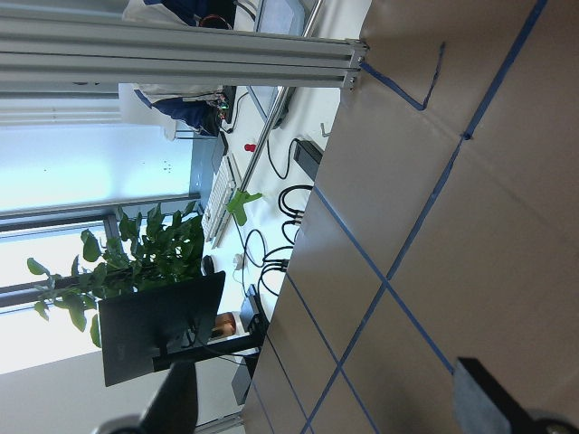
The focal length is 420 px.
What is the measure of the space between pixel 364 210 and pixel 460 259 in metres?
0.19

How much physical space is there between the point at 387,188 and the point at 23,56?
1.507ft

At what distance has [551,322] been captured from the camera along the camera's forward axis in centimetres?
41.2

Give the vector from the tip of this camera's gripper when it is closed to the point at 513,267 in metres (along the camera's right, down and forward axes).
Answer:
(0.220, -0.004, 0.280)

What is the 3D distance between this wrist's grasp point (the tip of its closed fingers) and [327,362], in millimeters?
704

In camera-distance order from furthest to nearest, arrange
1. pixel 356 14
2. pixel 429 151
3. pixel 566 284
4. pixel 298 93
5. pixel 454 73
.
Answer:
pixel 298 93 > pixel 356 14 > pixel 429 151 > pixel 454 73 > pixel 566 284

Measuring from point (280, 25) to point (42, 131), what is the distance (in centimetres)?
307.0

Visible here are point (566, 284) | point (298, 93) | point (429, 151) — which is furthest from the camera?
point (298, 93)

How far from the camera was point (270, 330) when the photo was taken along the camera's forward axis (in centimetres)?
106.6

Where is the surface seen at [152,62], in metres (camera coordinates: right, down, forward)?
(-0.161, -0.172, 0.475)

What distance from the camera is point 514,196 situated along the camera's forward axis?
1.409 ft

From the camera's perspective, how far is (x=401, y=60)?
0.54 meters

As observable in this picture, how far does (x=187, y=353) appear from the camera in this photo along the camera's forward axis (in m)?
1.20

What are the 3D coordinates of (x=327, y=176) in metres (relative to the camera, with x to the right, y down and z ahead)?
(0.059, -0.066, 0.731)

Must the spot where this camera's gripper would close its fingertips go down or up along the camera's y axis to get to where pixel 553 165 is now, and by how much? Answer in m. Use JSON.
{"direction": "up", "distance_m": 0.106}

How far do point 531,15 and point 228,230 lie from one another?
1.17 m

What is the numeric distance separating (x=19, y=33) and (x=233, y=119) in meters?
0.87

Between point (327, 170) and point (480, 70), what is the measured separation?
1.068 feet

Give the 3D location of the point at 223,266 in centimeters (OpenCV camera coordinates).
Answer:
(-25.9, 19.1, 154.0)

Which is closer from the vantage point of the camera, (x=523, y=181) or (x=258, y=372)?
(x=523, y=181)

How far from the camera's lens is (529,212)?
417 mm

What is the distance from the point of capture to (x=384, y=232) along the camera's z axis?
0.62 m

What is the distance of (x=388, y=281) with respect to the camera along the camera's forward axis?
2.050 feet

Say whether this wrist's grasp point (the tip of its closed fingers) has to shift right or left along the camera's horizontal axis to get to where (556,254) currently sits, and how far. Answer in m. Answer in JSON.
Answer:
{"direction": "right", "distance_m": 0.240}

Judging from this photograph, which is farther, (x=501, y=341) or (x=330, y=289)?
(x=330, y=289)

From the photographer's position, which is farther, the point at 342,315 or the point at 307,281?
the point at 307,281

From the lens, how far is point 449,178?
0.50 metres
